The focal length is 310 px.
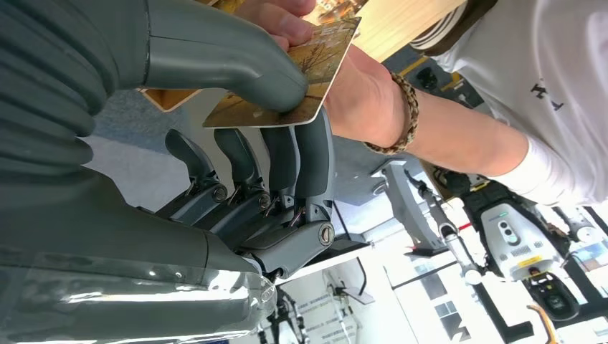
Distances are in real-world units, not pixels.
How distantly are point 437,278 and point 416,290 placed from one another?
14.71 inches

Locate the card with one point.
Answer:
(325, 63)

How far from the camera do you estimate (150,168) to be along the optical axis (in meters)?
1.84

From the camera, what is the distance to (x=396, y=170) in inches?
117.48

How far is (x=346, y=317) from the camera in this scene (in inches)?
169.12

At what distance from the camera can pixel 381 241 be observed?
5378 mm

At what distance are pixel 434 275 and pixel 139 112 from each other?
4818 millimetres

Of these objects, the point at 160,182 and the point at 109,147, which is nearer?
the point at 109,147

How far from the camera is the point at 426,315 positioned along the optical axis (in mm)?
4756

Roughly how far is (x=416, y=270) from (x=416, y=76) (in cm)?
375.8

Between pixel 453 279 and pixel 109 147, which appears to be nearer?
pixel 109 147

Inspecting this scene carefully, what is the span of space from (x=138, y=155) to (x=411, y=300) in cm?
466.2

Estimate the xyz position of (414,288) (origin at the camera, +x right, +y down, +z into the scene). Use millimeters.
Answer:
(1789, 1817, 4944)

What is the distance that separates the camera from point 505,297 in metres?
4.36

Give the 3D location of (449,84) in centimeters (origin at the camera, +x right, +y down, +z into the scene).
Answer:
(111.1, -69.5, 233.1)

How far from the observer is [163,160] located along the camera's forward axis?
1812mm

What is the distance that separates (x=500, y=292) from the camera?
4.40 meters

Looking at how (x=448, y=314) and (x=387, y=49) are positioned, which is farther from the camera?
(x=448, y=314)
